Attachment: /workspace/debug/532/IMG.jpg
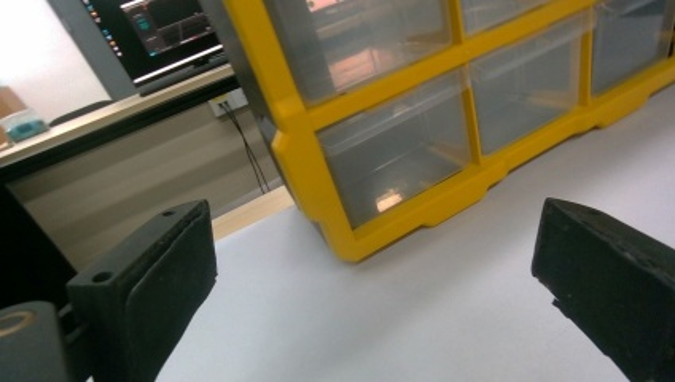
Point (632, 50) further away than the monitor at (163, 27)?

no

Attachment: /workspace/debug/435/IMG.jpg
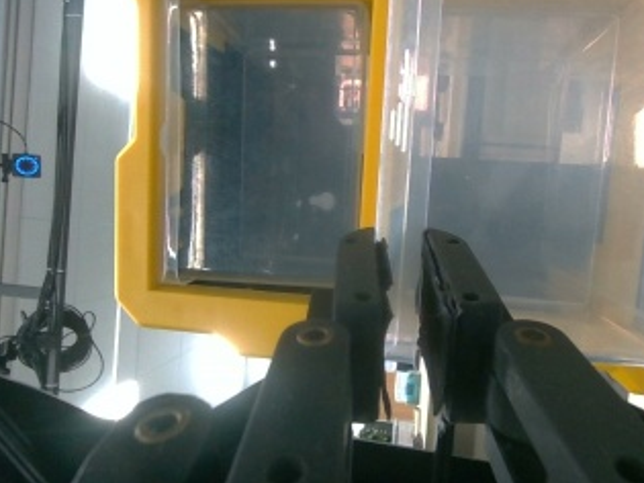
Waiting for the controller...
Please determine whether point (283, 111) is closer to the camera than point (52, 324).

yes

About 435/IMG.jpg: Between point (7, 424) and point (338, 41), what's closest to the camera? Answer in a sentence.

Point (338, 41) is closer.

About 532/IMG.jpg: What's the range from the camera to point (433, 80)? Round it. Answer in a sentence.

The camera is 23 cm from point (433, 80).

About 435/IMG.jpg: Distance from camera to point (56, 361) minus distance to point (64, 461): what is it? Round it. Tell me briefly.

Roughly 48 cm.

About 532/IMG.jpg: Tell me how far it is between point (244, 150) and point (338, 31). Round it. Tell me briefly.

Estimated: 125 cm.

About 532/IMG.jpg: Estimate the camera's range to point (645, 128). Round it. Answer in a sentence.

I'd estimate 29 cm.

